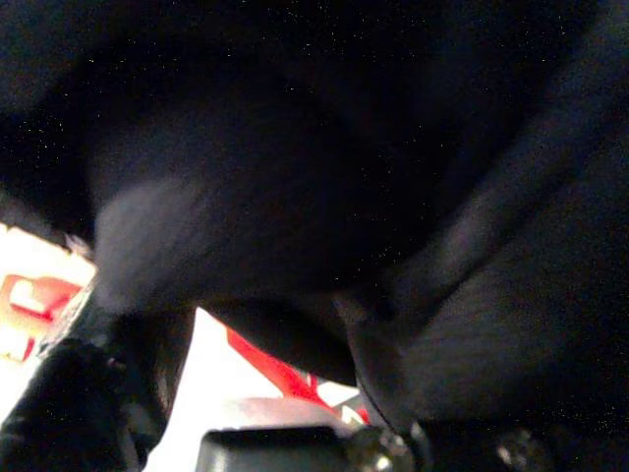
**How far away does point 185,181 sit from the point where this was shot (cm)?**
5.1 cm

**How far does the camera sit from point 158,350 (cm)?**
6.1 cm

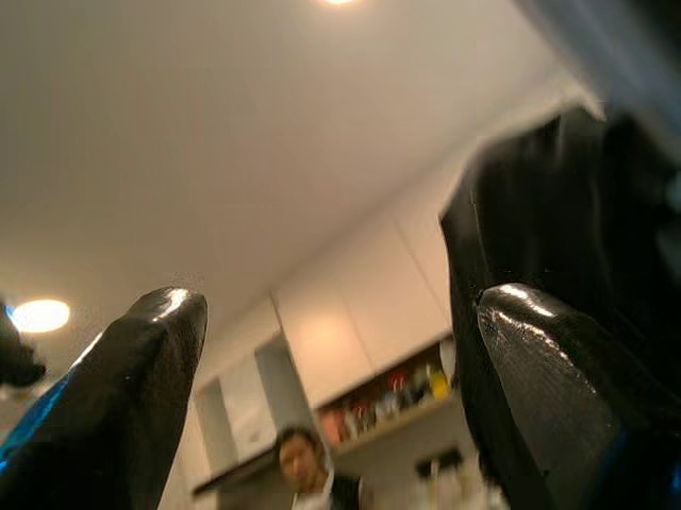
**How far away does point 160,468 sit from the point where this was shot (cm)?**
7.0 cm

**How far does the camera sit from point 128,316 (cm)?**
8.1 cm

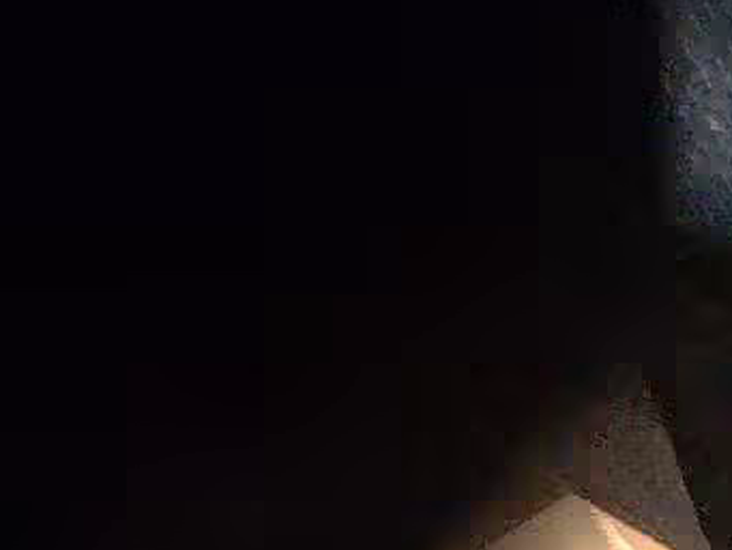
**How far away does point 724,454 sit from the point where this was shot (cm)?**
8.7 cm

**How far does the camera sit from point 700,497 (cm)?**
9.0 cm

